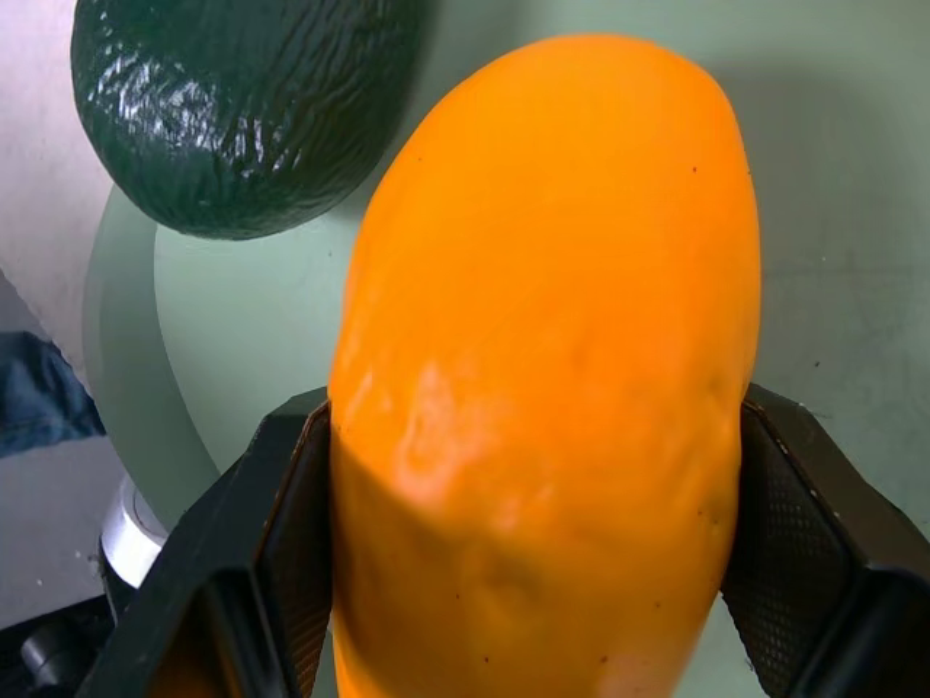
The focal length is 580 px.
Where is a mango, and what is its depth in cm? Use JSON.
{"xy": [552, 351], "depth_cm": 6.1}
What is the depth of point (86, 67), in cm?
9.4
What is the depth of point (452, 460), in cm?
6.3
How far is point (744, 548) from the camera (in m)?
0.074
